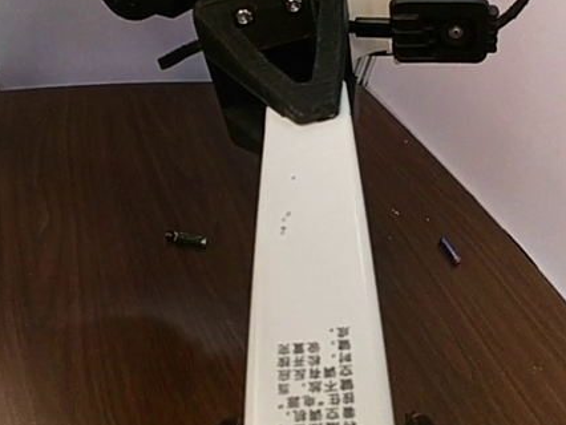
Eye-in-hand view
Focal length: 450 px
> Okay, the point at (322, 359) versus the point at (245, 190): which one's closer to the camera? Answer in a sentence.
The nearer one is the point at (322, 359).
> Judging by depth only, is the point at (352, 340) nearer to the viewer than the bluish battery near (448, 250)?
Yes.
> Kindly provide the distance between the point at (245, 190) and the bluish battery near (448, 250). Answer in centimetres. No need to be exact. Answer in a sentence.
I'd say 27 centimetres.
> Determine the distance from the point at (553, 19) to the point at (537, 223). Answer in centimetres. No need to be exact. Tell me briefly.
Roughly 31 centimetres.
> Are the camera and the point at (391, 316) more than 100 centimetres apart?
No.
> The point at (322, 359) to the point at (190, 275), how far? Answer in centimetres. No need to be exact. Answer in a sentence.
I'd say 37 centimetres.
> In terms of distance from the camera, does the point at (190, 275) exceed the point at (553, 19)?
No.
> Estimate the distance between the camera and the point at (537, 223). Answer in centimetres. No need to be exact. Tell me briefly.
Somewhere near 59 centimetres.
